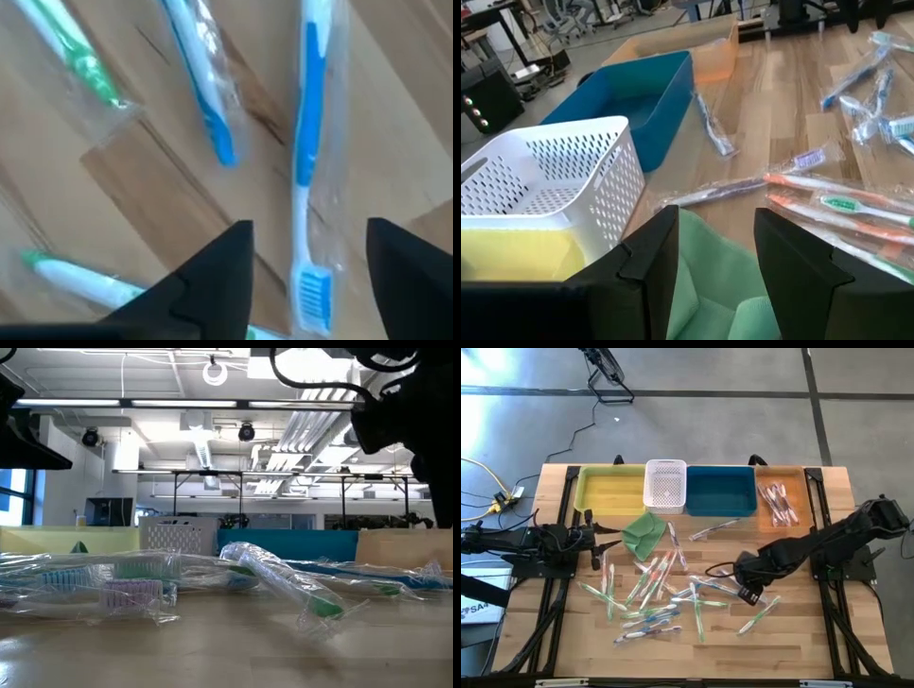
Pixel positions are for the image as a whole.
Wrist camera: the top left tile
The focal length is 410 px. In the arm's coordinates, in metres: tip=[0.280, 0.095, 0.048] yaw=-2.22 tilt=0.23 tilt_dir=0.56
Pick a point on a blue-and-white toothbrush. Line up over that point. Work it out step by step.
Blue-and-white toothbrush: pixel (307, 163)
Going straight down, the gripper lands at: (335, 172)
Gap right in the image: about -0.010 m
Gap up in the image: about 0.005 m
Image right, in the arm's axes = (cos(yaw), sin(yaw)) = (cos(-2.22), sin(-2.22)) = (-0.605, -0.797)
Image up, in the arm's axes = (-sin(yaw), cos(yaw)) = (0.797, -0.605)
Move = gap right * image right + gap up * image up = -0.010 * (-0.605, -0.797) + 0.005 * (0.797, -0.605) = (0.010, 0.005) m
Goal = tip + move = (0.280, 0.095) + (0.010, 0.005) = (0.290, 0.100) m
Distance to move = sqrt(0.010^2 + 0.005^2) = 0.011 m
Lined up before moving (within 0.02 m)? 0.011 < 0.02, so yes
